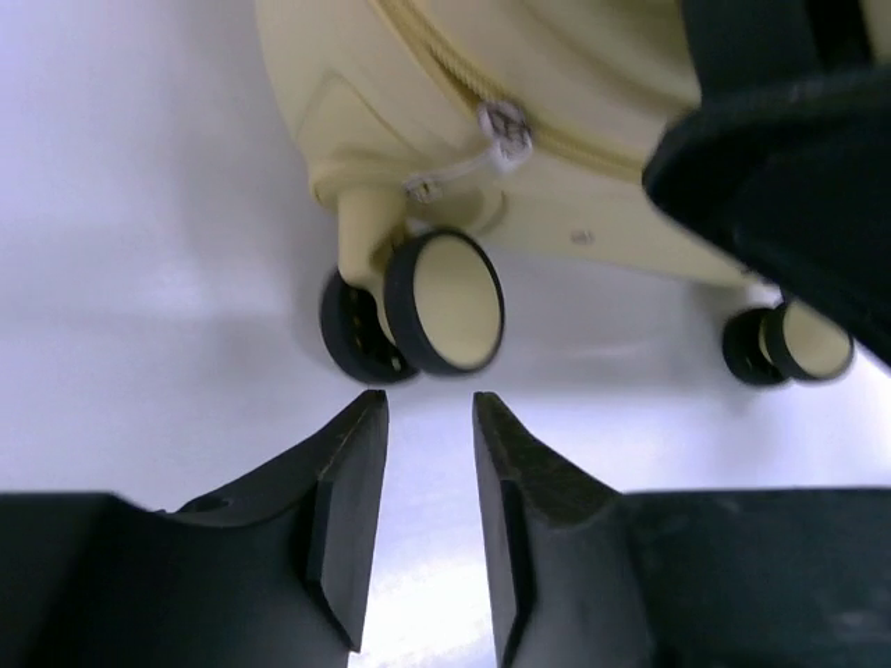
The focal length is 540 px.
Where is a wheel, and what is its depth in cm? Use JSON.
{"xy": [443, 298], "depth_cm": 18.0}
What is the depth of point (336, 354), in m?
0.200
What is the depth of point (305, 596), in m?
0.065
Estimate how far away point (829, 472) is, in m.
0.364
